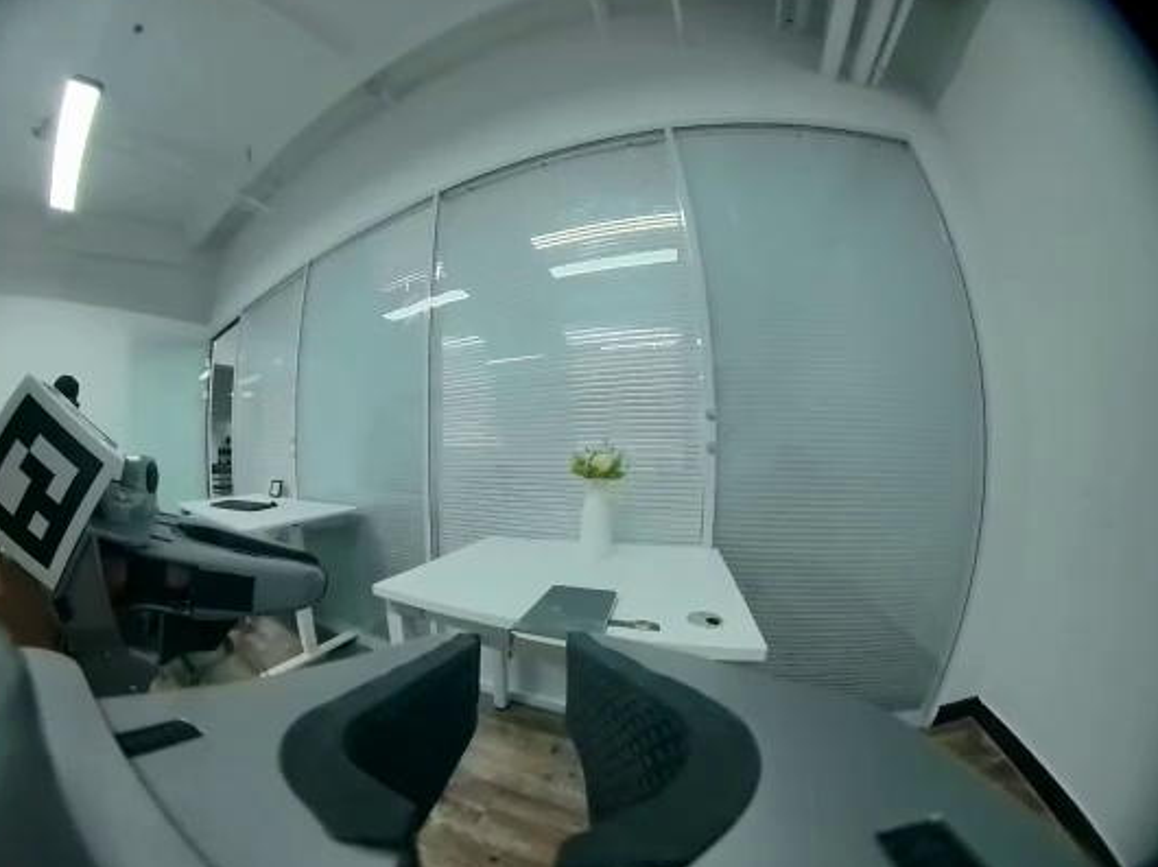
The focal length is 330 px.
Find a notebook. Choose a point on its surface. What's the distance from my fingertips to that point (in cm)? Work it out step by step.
Where the fingertips would meet: at (511, 624), depth ≈ 10.7 cm
Notebook: at (566, 612), depth ≈ 55.0 cm
Forward = object depth - fingertip depth = 55.0 - 10.7 = 44.3 cm
Right of the fingertips ≈ 6.9 cm
Down from the fingertips ≈ 19.8 cm
Total distance = sqrt(forward^2 + right^2 + down^2) = sqrt(44.3^2 + 6.9^2 + 19.8^2) = 49.0 cm
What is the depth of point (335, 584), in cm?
166.7
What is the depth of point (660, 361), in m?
1.01
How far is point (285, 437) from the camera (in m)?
1.82
